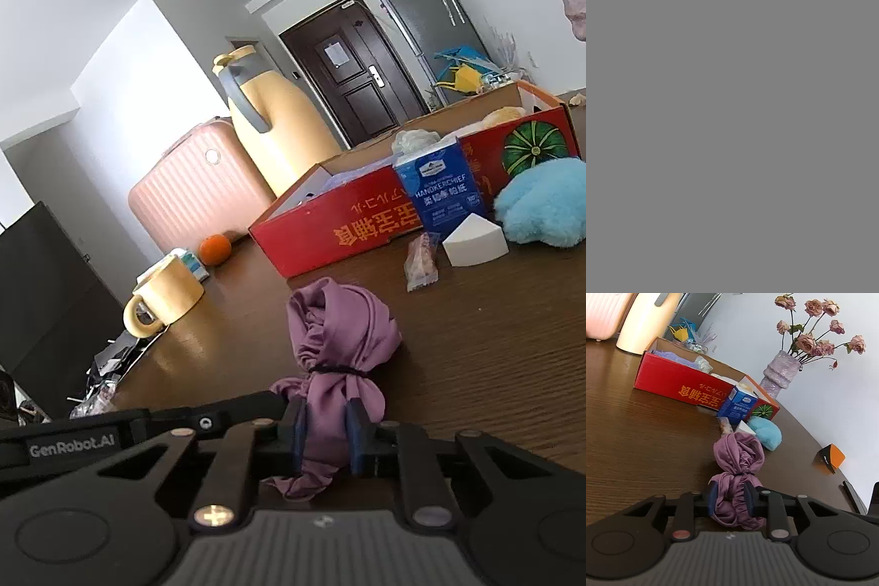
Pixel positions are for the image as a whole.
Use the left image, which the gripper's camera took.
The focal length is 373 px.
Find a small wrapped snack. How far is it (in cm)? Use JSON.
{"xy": [422, 264], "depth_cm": 25.6}
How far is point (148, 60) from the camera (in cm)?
229.2
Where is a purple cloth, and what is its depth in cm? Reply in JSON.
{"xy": [344, 329], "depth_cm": 15.8}
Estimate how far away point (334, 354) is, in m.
0.155
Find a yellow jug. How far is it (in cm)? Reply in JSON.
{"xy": [274, 124], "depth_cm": 51.5}
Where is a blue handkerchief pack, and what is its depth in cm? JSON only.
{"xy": [439, 189], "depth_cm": 26.0}
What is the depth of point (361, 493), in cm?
14.9
